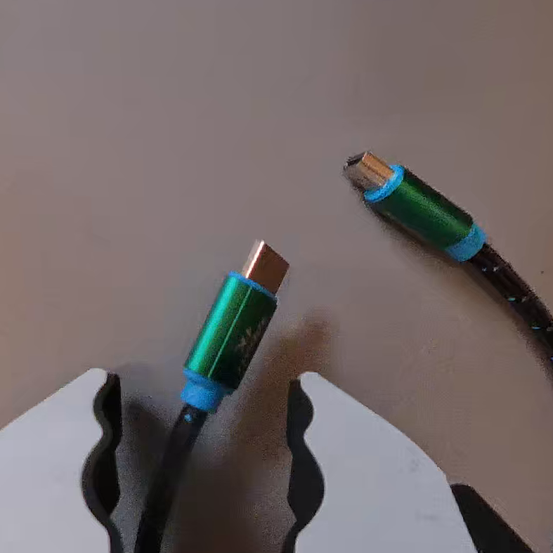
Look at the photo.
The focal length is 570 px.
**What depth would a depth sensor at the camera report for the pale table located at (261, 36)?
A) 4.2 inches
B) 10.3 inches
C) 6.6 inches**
C

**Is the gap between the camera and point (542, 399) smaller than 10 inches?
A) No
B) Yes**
B

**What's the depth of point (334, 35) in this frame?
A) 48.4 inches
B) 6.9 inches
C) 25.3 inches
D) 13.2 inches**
B

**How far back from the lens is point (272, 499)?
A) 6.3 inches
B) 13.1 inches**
A

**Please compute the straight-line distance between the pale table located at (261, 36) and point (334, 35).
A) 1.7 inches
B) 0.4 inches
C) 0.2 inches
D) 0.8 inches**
D

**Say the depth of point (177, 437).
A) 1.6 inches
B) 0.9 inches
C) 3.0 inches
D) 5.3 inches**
D

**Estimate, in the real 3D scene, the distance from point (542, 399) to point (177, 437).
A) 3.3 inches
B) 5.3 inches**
B

